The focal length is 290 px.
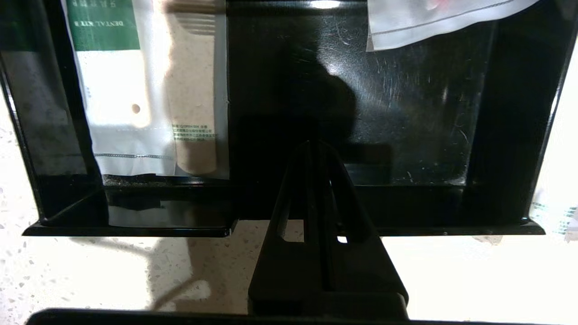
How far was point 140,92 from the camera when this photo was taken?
13.3 centimetres

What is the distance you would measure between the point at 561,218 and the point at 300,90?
161 mm

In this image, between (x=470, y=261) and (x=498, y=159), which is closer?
(x=498, y=159)

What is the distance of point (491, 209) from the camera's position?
13.5 cm

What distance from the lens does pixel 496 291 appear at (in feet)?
0.64

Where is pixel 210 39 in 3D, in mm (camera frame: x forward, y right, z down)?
(131, -35, -57)

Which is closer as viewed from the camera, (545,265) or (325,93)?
(325,93)

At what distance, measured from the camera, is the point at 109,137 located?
0.459 feet

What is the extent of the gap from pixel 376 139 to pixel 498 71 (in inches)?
2.50

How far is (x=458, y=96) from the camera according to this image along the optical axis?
144mm

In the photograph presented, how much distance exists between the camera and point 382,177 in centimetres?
15.5

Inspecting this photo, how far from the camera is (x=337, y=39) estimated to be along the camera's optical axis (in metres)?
0.13

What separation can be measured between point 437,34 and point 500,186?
7.7 centimetres

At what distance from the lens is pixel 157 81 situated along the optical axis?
13.3 centimetres

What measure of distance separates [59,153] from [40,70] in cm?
3.5

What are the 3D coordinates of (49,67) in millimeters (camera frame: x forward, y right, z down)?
(123, -101, -41)

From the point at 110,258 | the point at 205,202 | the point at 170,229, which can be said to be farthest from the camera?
the point at 110,258

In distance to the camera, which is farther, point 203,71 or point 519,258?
point 519,258

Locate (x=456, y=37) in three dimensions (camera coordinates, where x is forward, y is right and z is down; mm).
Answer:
(135, 78, -60)

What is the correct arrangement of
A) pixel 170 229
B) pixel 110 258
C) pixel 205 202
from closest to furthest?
pixel 170 229
pixel 205 202
pixel 110 258

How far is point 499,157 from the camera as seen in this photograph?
0.14 meters

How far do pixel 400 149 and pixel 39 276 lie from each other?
237 mm

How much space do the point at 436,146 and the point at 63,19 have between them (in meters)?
0.18
